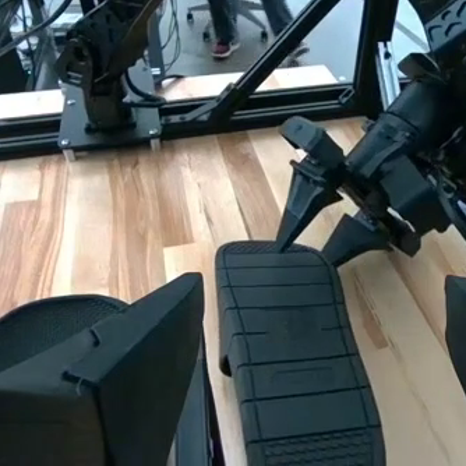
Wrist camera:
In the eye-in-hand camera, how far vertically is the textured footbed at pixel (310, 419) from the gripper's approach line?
Down: 180mm.
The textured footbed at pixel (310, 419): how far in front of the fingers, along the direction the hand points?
Around 148mm.
